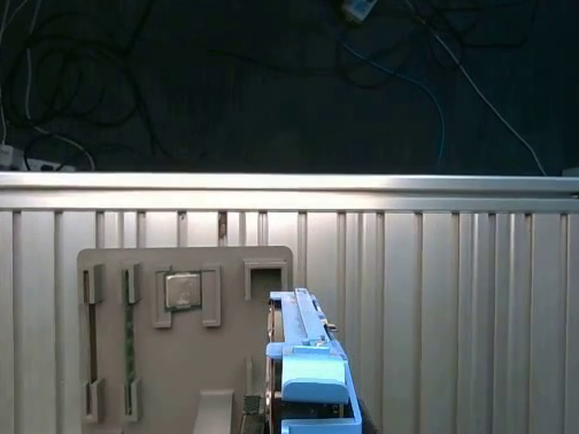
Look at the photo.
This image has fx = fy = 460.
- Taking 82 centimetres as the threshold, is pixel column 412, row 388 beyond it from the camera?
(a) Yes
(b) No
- b
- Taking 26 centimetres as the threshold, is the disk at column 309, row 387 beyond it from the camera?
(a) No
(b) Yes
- a
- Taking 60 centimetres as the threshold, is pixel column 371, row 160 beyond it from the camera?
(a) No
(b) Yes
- b
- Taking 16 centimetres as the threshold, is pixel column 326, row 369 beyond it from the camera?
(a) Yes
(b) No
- b
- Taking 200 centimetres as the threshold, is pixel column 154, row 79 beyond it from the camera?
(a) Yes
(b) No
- b
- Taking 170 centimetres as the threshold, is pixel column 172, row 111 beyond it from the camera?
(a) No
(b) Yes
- a
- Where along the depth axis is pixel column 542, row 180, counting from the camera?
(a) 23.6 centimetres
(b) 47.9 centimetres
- b
